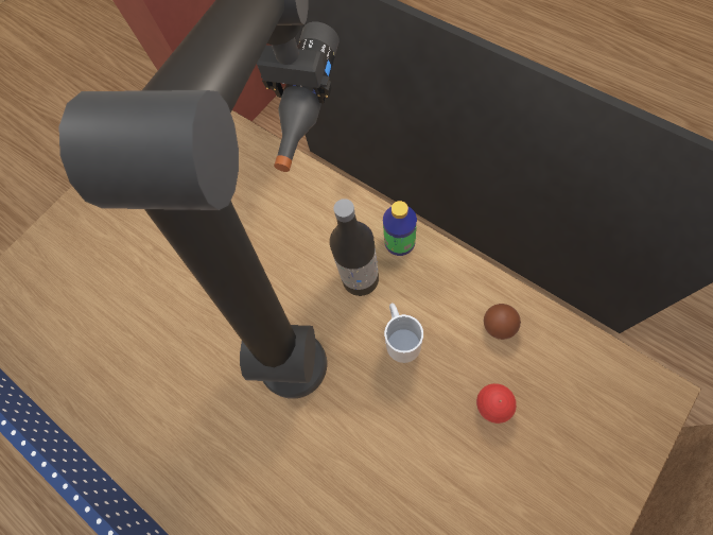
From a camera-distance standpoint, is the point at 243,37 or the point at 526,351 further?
the point at 526,351

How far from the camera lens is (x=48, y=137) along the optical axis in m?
2.123

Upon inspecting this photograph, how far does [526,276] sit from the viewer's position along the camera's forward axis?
166.8 centimetres

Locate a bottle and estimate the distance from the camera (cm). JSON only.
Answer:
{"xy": [399, 228], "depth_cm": 87.8}

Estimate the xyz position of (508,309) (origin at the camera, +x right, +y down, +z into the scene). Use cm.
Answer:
(27.8, 7.6, 85.4)

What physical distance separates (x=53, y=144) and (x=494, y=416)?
2199 millimetres

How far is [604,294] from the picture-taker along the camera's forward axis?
144.6 centimetres

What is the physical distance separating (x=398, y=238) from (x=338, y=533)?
529 millimetres

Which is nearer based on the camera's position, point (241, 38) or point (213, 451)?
point (241, 38)

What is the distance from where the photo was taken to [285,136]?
0.877 metres

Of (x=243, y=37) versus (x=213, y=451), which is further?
(x=213, y=451)

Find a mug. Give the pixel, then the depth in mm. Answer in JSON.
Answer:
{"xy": [403, 337], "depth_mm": 912}

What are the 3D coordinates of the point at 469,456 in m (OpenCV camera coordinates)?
(0.200, 0.334, 0.828)

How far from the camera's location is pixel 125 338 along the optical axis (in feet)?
3.176

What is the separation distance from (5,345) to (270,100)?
145.0 centimetres

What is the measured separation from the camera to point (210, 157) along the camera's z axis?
0.378 meters

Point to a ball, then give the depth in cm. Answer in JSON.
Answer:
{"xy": [502, 321], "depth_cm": 84.4}

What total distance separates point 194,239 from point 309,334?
0.371 meters

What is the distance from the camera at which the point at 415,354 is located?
851 mm

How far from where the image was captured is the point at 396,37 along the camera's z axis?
1.107 meters
